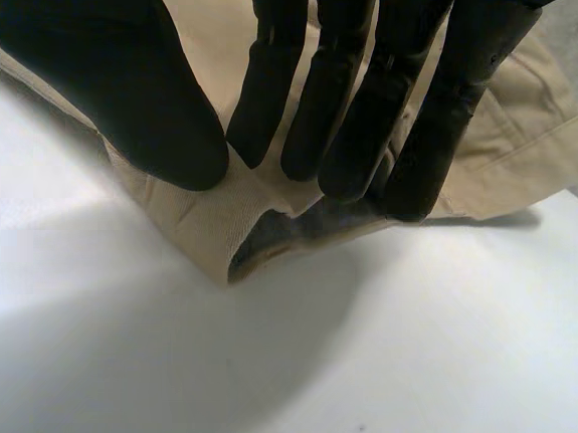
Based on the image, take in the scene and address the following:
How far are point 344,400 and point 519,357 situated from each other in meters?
0.098

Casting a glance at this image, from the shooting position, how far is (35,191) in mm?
125

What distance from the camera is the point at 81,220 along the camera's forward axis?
125 mm

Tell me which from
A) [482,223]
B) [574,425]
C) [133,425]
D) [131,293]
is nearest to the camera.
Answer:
[133,425]

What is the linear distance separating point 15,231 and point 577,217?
1.601ft

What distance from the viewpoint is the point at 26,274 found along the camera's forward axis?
0.105 meters

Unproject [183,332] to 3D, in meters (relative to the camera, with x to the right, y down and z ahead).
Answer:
(-0.030, 0.033, 0.112)

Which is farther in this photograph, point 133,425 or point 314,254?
point 314,254

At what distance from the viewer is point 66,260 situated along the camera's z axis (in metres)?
0.113

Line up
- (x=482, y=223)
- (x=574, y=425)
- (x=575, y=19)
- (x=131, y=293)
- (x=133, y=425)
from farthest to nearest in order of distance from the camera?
(x=575, y=19)
(x=482, y=223)
(x=574, y=425)
(x=131, y=293)
(x=133, y=425)

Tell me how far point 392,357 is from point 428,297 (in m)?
0.044

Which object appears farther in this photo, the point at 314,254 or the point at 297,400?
the point at 314,254

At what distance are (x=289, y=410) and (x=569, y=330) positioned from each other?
7.05 inches

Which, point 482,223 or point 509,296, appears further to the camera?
point 482,223

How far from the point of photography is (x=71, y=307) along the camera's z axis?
0.104 meters

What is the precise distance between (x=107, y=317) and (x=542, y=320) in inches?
8.03

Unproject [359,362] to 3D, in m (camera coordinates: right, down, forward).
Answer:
(0.023, 0.048, 0.132)

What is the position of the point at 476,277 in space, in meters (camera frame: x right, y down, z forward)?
(0.096, 0.031, 0.202)

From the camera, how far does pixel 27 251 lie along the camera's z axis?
11.0 centimetres

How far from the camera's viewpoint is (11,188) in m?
0.122

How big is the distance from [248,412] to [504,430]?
9.5cm

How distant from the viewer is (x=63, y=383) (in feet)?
0.300

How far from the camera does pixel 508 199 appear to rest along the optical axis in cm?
26.8
